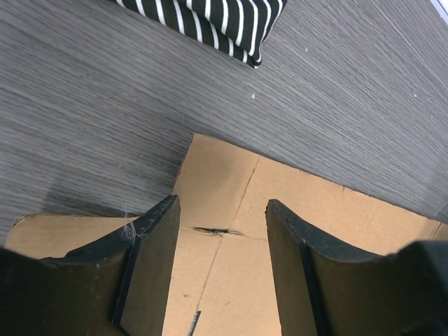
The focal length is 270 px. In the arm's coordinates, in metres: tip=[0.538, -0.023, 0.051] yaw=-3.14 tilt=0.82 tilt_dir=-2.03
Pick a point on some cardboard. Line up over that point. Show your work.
Cardboard: at (350, 209)
Going straight down, the gripper lands at: (198, 187)
Error right in the picture ~ 0.143 m
Error up in the picture ~ -0.033 m
Picture right, in the arm's axes = (cos(yaw), sin(yaw)) = (cos(-3.14), sin(-3.14)) = (-1.000, -0.002)
Picture up, in the arm's axes = (-sin(yaw), cos(yaw)) = (0.002, -1.000)
Move = error right * picture right + error up * picture up = 0.143 * (-1.000, -0.002) + (-0.033) * (0.002, -1.000) = (-0.143, 0.033) m
New position = tip + move = (0.538, -0.023) + (-0.143, 0.033) = (0.395, 0.010) m
Distance to move = sqrt((-0.143)**2 + 0.033**2) = 0.147 m
Already lined up (within 0.02 m)? 0.147 >= 0.02, so no
